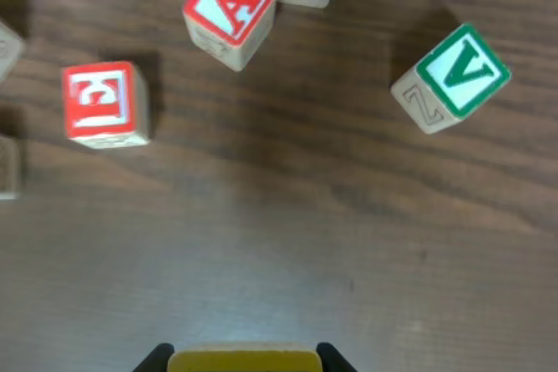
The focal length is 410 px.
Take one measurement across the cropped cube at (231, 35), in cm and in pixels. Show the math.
True span ≈ 3.4 cm
Edges: (190, 35), (266, 35)
Span in the image = 266 − 190 = 76 px
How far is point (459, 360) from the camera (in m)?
0.199
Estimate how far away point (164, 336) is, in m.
0.201
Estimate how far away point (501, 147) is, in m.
0.194
